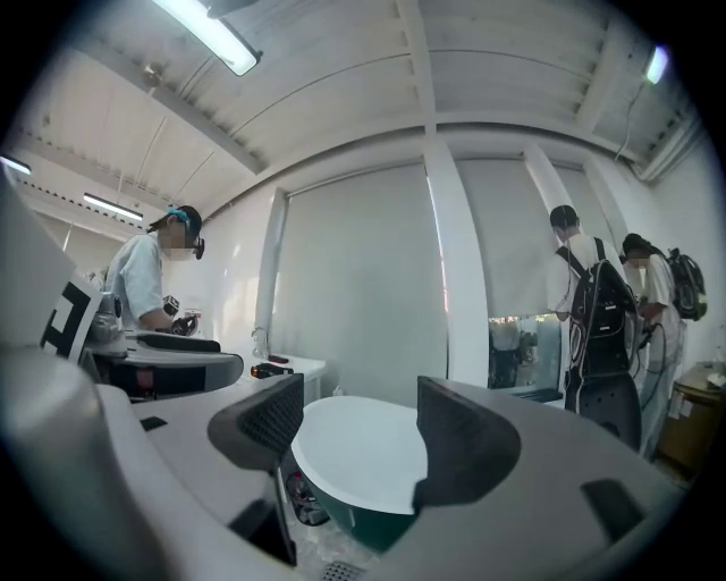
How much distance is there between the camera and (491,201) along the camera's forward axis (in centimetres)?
107.0

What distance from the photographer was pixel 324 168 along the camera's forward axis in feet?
4.830

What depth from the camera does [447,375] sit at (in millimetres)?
1009

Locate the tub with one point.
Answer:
(363, 454)

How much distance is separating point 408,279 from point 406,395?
0.814 metres

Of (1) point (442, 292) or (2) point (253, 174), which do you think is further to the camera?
(2) point (253, 174)

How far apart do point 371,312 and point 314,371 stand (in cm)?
55.7

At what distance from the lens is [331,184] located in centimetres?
158.5

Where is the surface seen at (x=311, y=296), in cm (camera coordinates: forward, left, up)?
(141.6, 42.0, -4.0)

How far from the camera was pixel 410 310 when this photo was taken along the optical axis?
45.50 inches

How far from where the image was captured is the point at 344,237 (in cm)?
141.6

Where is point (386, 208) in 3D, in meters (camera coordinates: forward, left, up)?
(1.346, -0.211, 0.704)

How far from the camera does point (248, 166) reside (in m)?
1.404

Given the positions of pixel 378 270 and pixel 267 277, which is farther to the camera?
pixel 267 277

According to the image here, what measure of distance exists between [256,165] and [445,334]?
246.8 cm

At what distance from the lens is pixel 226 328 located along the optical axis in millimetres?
1531

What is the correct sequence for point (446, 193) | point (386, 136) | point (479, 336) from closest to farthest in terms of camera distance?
point (479, 336)
point (446, 193)
point (386, 136)

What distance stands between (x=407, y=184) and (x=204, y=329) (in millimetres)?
2832
